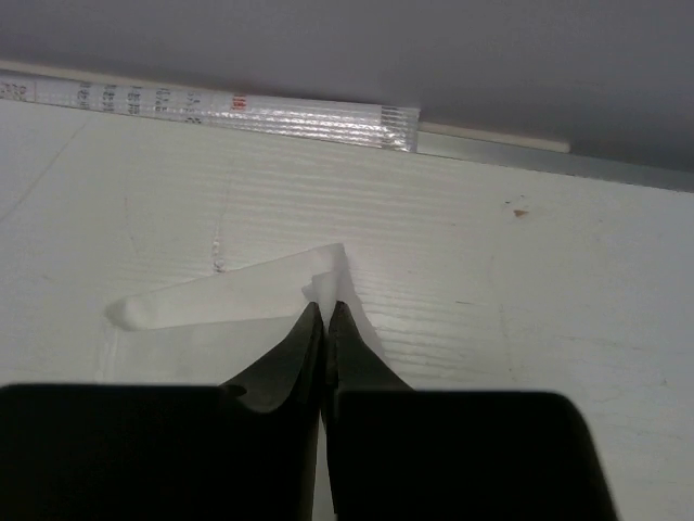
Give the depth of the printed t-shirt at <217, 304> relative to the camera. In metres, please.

About 0.175 metres.

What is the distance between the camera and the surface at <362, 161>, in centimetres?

About 19.2 centimetres.

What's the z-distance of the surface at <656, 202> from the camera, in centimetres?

About 19.3 centimetres.

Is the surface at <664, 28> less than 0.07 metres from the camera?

No.

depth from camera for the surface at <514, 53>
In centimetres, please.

About 16.1 centimetres.

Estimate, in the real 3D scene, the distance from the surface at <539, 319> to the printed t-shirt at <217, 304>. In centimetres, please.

About 13.5 centimetres.

